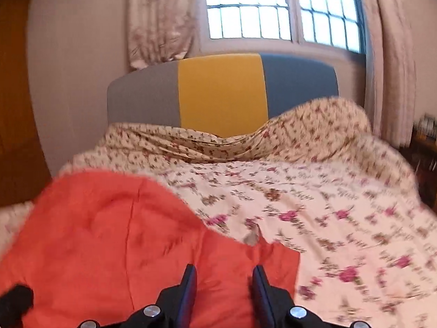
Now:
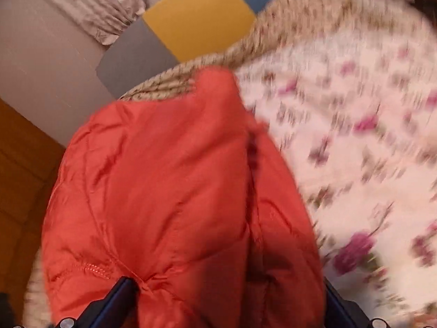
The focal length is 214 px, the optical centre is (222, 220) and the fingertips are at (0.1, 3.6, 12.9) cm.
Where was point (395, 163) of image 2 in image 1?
[365, 311]
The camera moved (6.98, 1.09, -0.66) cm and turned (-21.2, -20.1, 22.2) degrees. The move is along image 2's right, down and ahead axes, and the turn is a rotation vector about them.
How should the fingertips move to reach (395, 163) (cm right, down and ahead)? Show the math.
Same point in image 1: (365, 311)
Lens distortion: too large to triangulate
Depth ≈ 11.2 cm
Right of the camera ≈ 12.4 cm
Down from the camera ≈ -4.1 cm
Offset = (right, down, depth) − fingertips = (12.4, -4.1, 11.2) − (0.1, 3.6, 12.9) = (12.3, -7.7, -1.7) cm
Would closing now pinch that exact spot? no
